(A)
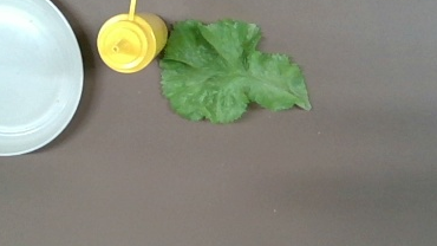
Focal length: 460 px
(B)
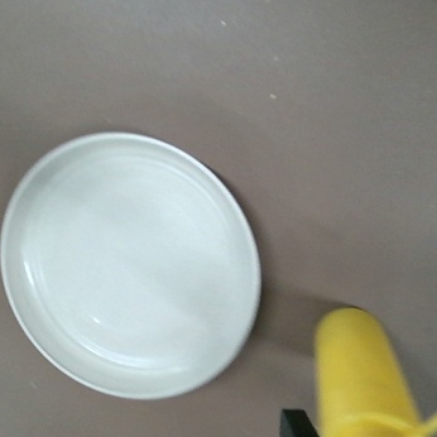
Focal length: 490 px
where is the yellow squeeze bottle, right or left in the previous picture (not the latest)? left
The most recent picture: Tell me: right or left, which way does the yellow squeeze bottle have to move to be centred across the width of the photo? left
